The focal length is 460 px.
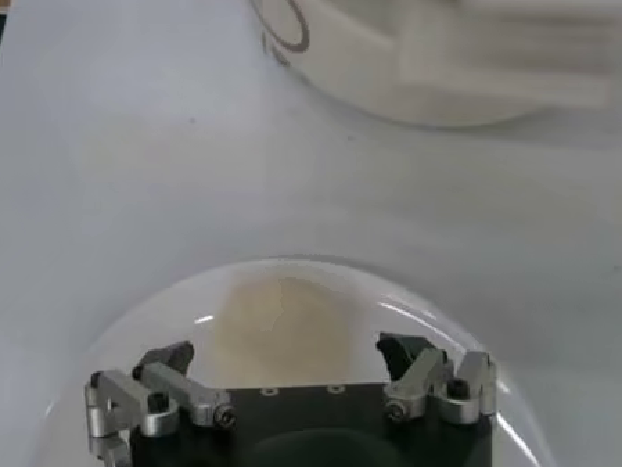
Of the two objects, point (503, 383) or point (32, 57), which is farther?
point (32, 57)

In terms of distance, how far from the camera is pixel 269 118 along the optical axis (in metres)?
0.326

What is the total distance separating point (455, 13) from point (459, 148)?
160mm

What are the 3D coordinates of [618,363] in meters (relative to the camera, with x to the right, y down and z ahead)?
(0.195, 0.083, 0.310)

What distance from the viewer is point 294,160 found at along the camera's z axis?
1.054 feet

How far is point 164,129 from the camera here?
0.318 m

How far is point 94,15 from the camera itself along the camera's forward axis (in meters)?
0.329

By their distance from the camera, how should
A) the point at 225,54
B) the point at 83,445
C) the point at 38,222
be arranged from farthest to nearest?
1. the point at 225,54
2. the point at 38,222
3. the point at 83,445

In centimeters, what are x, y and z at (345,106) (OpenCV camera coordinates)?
(2.4, -9.1, 33.1)

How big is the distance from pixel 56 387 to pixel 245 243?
15.7 centimetres

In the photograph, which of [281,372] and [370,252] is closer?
[281,372]

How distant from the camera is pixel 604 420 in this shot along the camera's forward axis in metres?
0.303

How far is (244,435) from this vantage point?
13.8 cm

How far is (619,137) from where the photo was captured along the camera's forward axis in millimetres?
339

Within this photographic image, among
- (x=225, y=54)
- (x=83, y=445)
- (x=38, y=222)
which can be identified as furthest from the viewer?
(x=225, y=54)

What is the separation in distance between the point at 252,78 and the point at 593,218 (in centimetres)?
25.4

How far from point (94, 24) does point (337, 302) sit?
0.889ft

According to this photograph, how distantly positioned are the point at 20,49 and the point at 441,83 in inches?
12.12

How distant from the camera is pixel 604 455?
299mm

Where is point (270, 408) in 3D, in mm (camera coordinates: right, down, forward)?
(-14, 59, 152)

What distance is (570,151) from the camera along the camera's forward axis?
1.100 ft

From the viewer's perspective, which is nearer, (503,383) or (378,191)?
(503,383)

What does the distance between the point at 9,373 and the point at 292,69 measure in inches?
11.29
